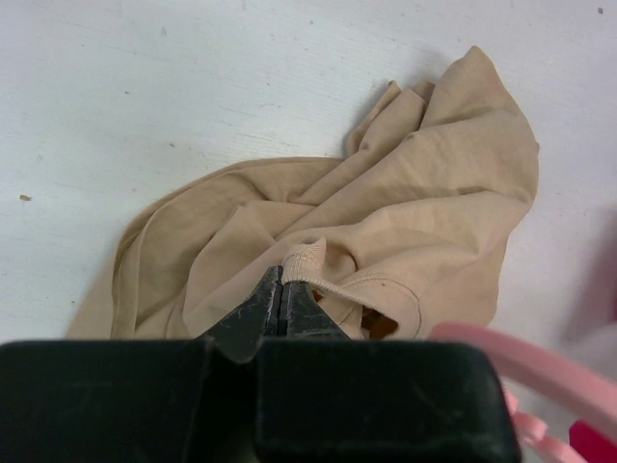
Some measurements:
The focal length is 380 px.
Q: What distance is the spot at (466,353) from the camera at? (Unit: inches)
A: 1.4 inches
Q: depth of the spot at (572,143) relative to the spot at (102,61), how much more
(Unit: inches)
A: 4.1 inches
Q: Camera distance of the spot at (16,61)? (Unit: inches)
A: 10.0 inches
